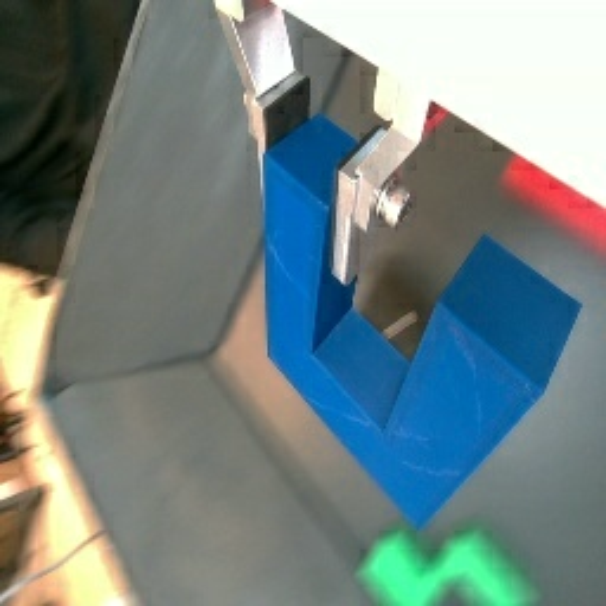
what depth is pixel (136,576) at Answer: I'd estimate 41.9 cm.
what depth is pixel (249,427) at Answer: I'd estimate 50.0 cm.
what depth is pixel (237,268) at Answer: I'd estimate 50.0 cm.
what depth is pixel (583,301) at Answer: I'd estimate 33.2 cm.
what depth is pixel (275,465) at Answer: I'd estimate 48.0 cm.
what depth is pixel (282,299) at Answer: I'd estimate 16.5 cm.
